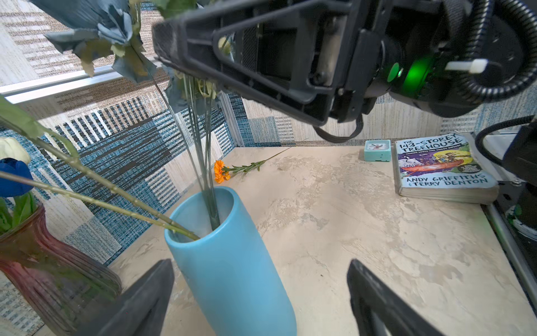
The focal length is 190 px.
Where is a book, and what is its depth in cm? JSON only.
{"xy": [441, 166], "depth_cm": 39.3}
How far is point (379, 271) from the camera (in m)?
0.29
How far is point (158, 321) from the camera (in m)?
0.08
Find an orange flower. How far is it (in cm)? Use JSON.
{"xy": [221, 174], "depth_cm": 66.4}
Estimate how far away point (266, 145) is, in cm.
86.0
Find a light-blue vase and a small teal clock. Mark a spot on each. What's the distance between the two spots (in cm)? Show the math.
Light-blue vase: pixel (232, 262), depth ≈ 15.4 cm
Small teal clock: pixel (377, 150), depth ≈ 50.1 cm
Offset across the image ≈ 35.5 cm
Depth offset = 50.1 - 15.4 = 34.7 cm
Straight-line distance = √(offset across the image² + depth offset²) = √(35.5² + 34.7²) = 49.6 cm
